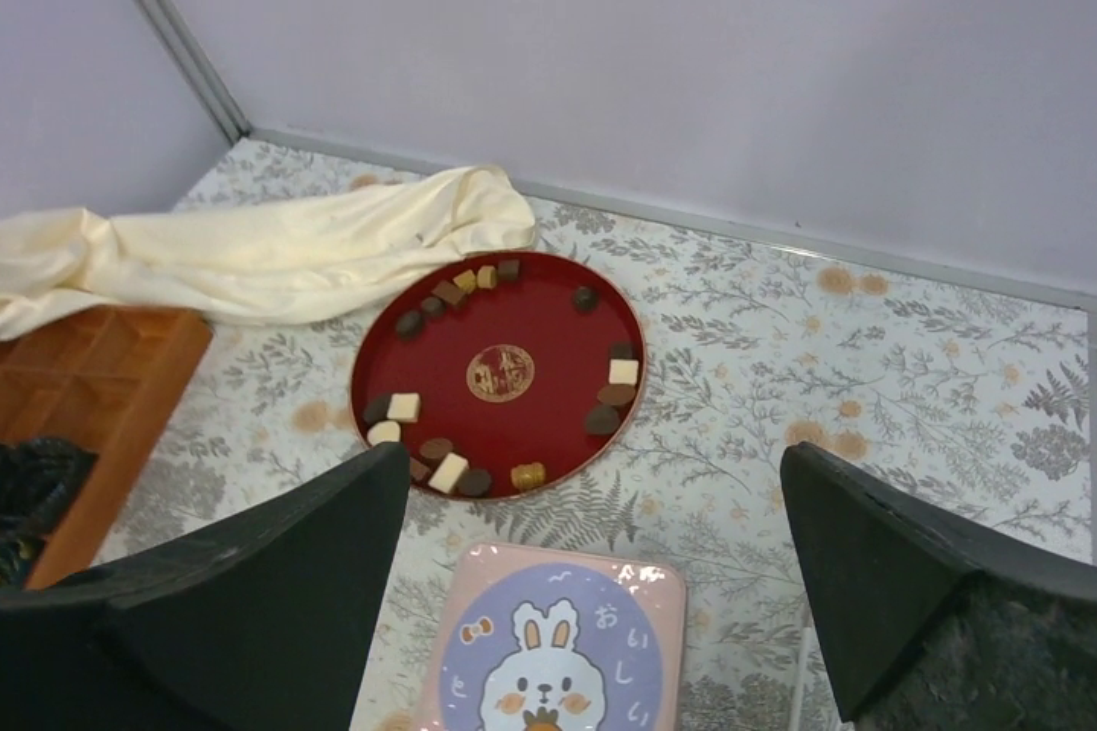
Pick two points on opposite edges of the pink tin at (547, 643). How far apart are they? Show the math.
Real size ≈ 18.1 cm
Opposite edges: (439, 635), (682, 653)
Apparent size = sqrt((682 - 439)^2 + (653 - 635)^2) = 244 px
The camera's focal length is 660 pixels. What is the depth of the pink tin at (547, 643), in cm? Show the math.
Distance = focal length * real size / apparent size = 660 * 18.1 / 244 = 49.0 cm
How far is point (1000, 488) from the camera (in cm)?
58.0
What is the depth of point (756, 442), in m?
0.622
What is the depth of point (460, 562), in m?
0.520
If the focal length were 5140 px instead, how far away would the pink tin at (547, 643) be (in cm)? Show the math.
Distance = focal length * real size / apparent size = 5140 * 18.1 / 244 = 381.3 cm
